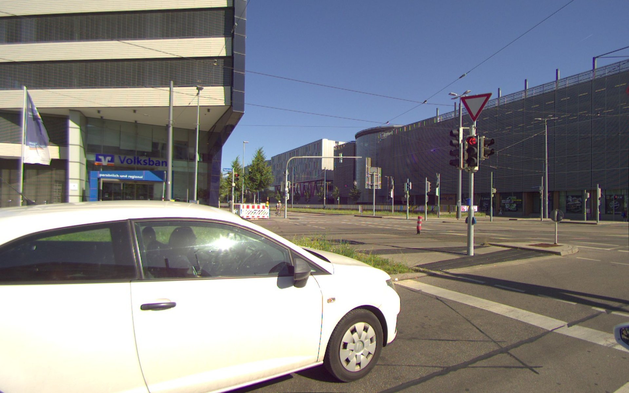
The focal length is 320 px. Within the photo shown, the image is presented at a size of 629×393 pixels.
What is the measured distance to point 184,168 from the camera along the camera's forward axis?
33.3m

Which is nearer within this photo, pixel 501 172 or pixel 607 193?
pixel 607 193

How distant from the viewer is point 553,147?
2256 inches

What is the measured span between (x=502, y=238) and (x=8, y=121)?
3712cm

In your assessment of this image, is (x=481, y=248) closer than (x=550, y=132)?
Yes

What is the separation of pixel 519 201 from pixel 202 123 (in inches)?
2359

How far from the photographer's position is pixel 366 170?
113 ft

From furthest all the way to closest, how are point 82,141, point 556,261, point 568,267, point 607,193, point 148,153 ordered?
point 607,193 > point 148,153 > point 82,141 > point 556,261 > point 568,267

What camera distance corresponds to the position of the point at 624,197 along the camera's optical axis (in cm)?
4942

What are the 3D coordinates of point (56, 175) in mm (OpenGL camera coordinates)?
(-23237, 2022, -28785)

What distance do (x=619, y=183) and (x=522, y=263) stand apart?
5863 centimetres

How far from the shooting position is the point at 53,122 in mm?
28085

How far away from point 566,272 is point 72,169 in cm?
3282

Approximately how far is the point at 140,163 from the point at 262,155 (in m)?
12.6

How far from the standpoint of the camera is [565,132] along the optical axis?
63.8m

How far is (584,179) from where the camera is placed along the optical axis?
5316 cm

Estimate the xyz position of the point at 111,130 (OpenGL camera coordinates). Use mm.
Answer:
(-19045, 6101, -29971)

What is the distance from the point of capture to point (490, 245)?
409 inches

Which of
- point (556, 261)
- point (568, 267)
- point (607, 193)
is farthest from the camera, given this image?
point (607, 193)

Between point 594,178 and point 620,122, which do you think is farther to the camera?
point 620,122

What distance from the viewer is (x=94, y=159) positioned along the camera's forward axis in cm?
2893

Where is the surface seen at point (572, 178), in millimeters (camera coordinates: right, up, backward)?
(43305, 3327, -54632)

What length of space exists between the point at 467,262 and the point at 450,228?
1094 centimetres
